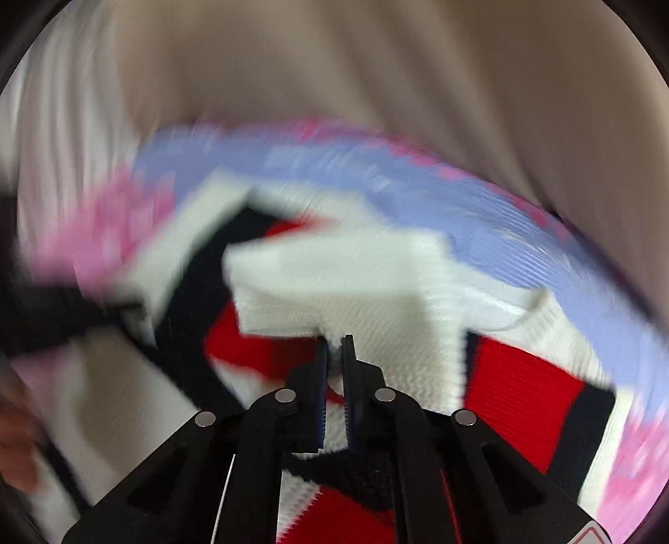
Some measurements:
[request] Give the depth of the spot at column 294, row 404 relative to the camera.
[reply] Roughly 7.4 centimetres.
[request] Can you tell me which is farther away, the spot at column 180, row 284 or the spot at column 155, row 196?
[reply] The spot at column 155, row 196.
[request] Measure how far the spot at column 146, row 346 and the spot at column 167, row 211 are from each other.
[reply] Roughly 17.4 centimetres.
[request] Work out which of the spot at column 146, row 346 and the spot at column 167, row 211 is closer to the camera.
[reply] The spot at column 146, row 346.
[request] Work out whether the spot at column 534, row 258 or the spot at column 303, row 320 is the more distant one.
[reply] The spot at column 534, row 258.
